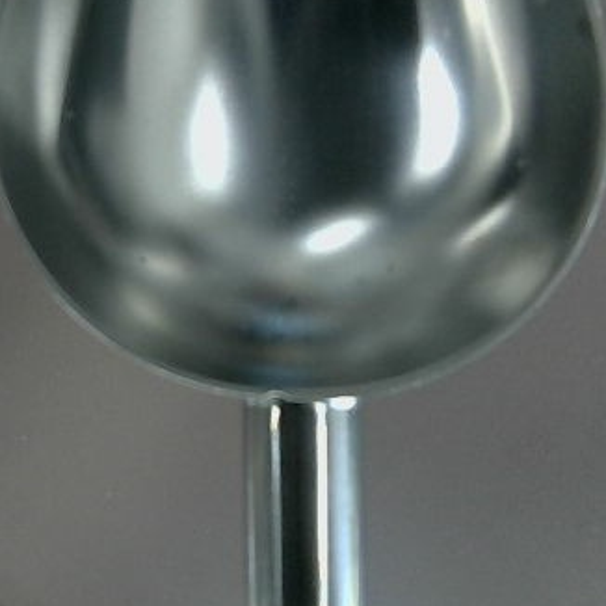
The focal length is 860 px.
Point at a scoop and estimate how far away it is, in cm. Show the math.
Location: (300, 90)
Edge pixels: (39, 256), (571, 256)
Apparent size = 571 - 39 = 532 px
True size ≈ 8.5 cm
Distance = focal length · true size / apparent size = 860 · 8.5 / 532 = 13.7 cm
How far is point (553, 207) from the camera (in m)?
0.134
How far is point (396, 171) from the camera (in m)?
0.129
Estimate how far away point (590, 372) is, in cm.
34.1
